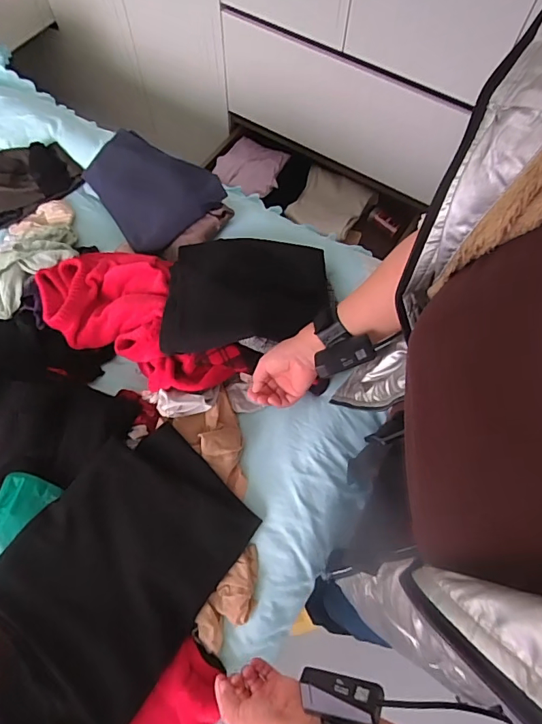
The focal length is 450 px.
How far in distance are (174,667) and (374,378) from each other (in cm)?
49.6

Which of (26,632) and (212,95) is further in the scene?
(212,95)

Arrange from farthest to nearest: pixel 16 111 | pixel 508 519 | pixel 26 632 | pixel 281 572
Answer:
pixel 16 111 → pixel 281 572 → pixel 26 632 → pixel 508 519

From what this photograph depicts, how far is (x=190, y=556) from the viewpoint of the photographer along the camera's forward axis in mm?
705

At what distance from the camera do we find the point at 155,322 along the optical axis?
2.686ft

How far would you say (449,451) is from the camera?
27.3 centimetres

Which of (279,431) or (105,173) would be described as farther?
(105,173)

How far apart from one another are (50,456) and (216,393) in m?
0.290

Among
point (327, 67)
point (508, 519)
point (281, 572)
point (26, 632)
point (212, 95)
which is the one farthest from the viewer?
point (212, 95)

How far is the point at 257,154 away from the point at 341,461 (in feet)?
4.216

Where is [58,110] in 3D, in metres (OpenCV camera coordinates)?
(-0.575, -0.680, 1.224)

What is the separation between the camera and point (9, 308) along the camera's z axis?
35.33 inches

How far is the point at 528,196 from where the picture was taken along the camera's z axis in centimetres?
24.2

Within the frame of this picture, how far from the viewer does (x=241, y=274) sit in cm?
86.3

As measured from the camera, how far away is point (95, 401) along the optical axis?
787 millimetres

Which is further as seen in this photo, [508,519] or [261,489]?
[261,489]

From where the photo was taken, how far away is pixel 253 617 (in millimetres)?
687

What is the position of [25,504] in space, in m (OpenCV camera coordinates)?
(-0.370, 0.215, 0.682)

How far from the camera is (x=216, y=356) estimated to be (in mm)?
775

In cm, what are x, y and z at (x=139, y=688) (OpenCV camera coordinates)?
(-17.8, 44.1, 61.2)

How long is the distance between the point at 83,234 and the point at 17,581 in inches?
29.92

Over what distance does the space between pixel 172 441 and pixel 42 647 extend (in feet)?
1.051

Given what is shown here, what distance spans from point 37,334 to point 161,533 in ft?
1.484
